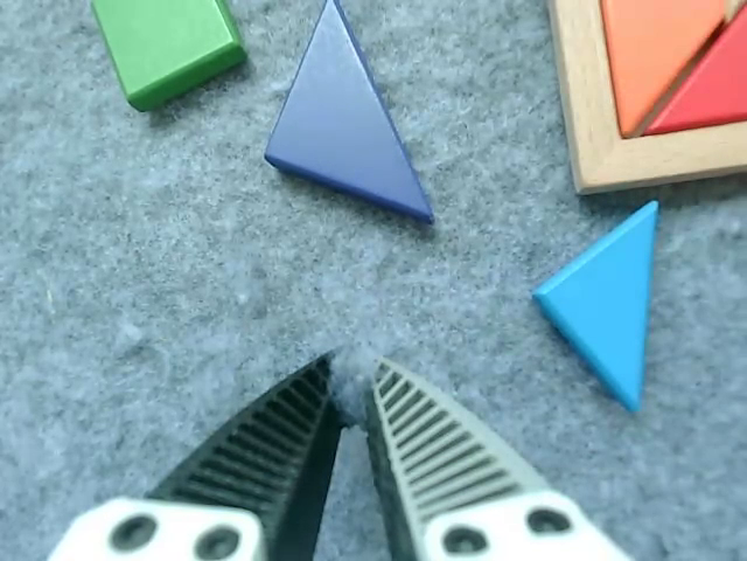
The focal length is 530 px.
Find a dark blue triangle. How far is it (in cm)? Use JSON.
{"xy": [346, 123], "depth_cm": 13.1}
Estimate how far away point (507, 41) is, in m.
0.135
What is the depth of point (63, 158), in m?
0.154
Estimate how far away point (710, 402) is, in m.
0.120
